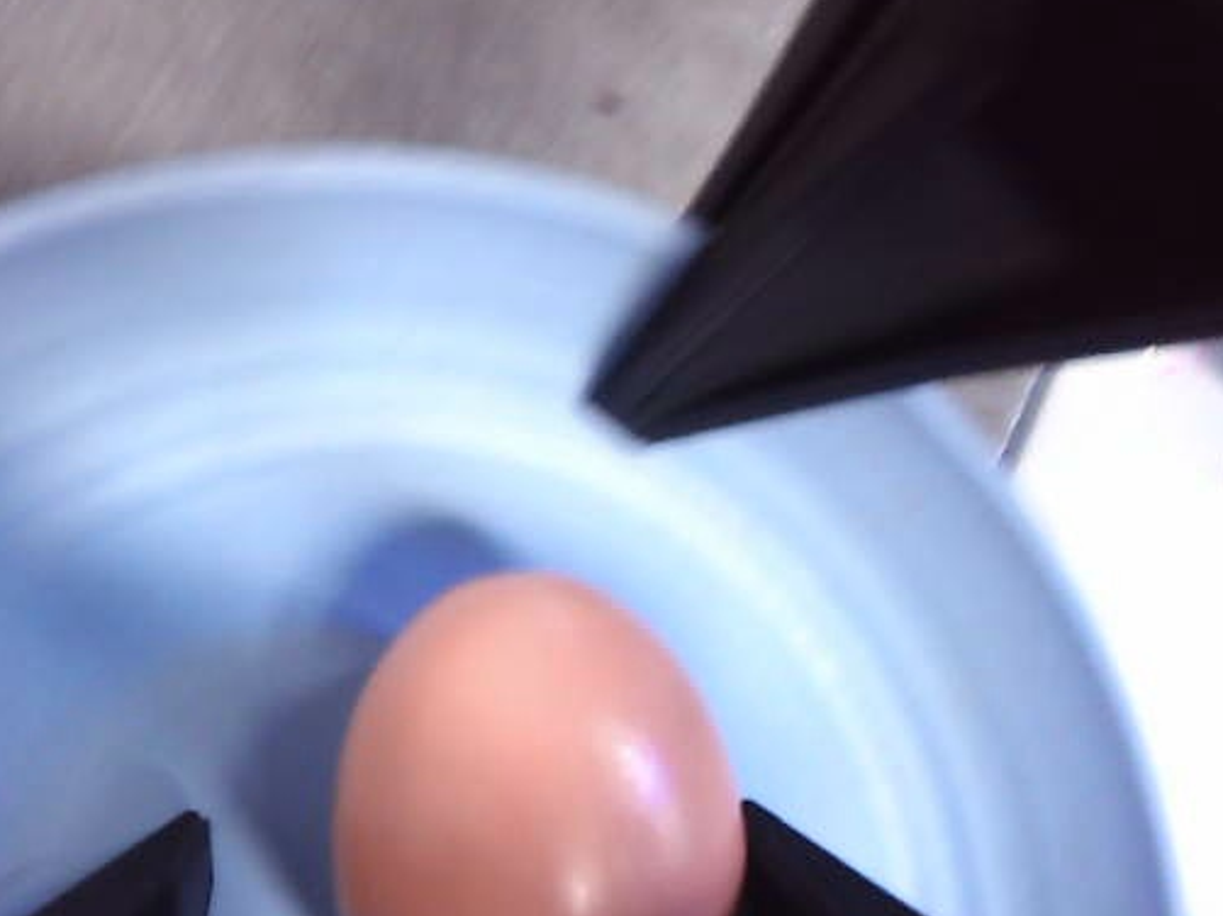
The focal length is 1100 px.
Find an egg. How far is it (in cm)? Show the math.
Location: (539, 819)
Opposite edges: (334, 855), (741, 855)
Size in pixels = 741 - 334 = 407 px
True size ≈ 4.1 cm
Distance = focal length · true size / size in pixels = 1100 · 4.1 / 407 = 11.1 cm
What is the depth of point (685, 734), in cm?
11.1
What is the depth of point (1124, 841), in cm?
14.2
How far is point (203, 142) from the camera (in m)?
0.248
